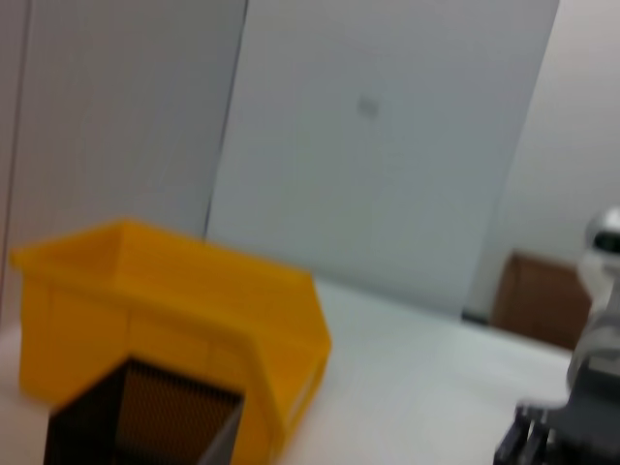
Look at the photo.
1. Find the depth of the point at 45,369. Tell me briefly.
The point at 45,369 is at a depth of 43.1 centimeters.
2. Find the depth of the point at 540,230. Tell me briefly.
The point at 540,230 is at a depth of 243.8 centimeters.
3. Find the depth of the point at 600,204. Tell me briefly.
The point at 600,204 is at a depth of 235.6 centimeters.
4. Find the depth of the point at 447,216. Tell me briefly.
The point at 447,216 is at a depth of 81.1 centimeters.
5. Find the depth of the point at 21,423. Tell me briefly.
The point at 21,423 is at a depth of 44.6 centimeters.
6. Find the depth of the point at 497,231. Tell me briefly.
The point at 497,231 is at a depth of 249.0 centimeters.
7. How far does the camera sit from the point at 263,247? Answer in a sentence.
The distance between the camera and the point at 263,247 comes out to 88.2 centimeters.
